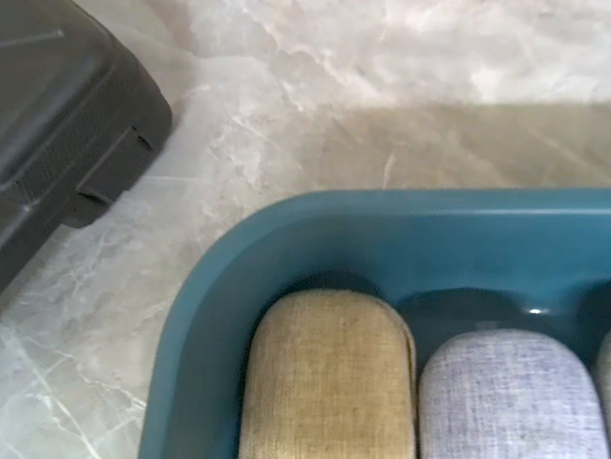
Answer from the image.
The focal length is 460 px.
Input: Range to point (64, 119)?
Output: Roughly 17.8 centimeters.
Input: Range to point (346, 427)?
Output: Roughly 15.3 centimeters.
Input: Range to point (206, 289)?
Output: Roughly 13.5 centimeters.
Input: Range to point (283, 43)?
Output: Roughly 24.0 centimeters.
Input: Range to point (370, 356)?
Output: Roughly 16.0 centimeters.
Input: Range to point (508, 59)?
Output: Roughly 21.7 centimeters.
